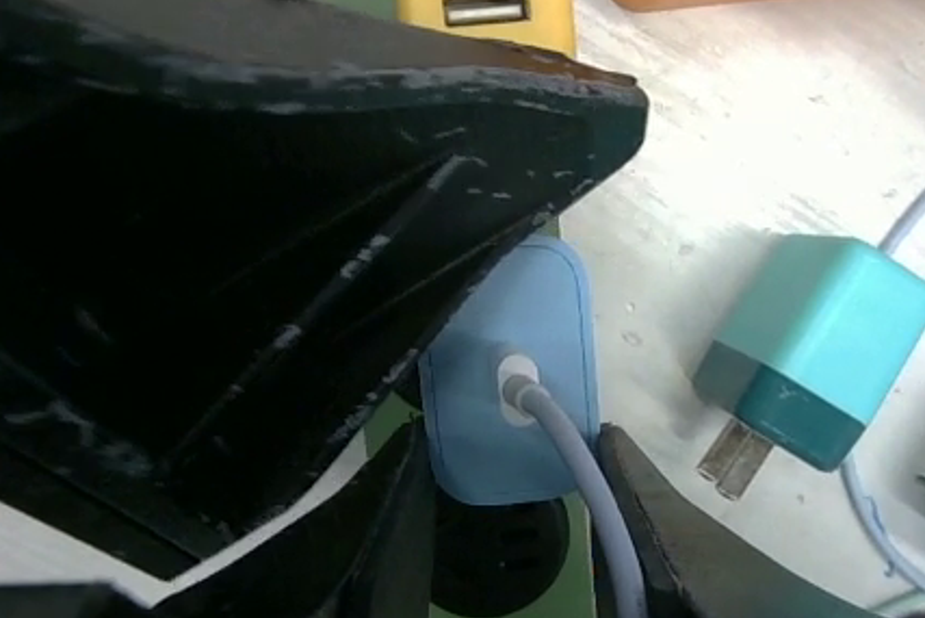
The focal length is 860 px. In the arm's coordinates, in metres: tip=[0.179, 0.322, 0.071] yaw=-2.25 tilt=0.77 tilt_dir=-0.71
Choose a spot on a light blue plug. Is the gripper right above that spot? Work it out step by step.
Light blue plug: pixel (510, 371)
Spot straight below the gripper: (508, 391)
Error right in the picture ≈ -0.001 m
Error up in the picture ≈ 0.016 m
Picture right, in the arm's axes = (cos(yaw), sin(yaw)) = (cos(-2.25), sin(-2.25)) = (-0.628, -0.778)
Picture up, in the arm's axes = (-sin(yaw), cos(yaw)) = (0.778, -0.628)
Move = error right · picture right + error up · picture up = -0.001 · (-0.628, -0.778) + 0.016 · (0.778, -0.628) = (0.013, -0.009) m
Target = tip + move = (0.179, 0.322) + (0.013, -0.009) = (0.192, 0.313) m
Length of the move = √(0.013² + (-0.009)²) = 0.016 m
Lined up (within 0.02 m)? 0.016 < 0.02, so yes
